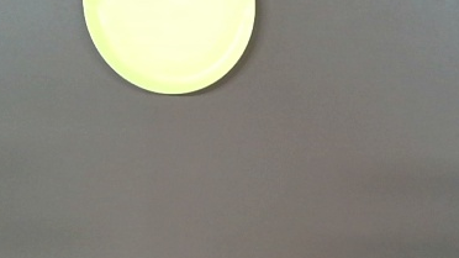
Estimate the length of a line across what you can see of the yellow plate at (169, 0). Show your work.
Physical span ≈ 18.7 cm
Edges: (83, 1), (254, 1)
Span in pixels = 254 - 83 = 171 px
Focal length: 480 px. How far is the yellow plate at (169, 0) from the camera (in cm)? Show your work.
Distance = focal length * physical span / span in pixels = 480 * 18.7 / 171 = 52.5 cm
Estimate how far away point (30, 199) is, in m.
0.600
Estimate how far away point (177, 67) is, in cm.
54.6
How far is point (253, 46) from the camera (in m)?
0.540
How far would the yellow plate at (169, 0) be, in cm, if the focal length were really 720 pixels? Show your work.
Distance = focal length * physical span / span in pixels = 720 * 18.7 / 171 = 78.7 cm
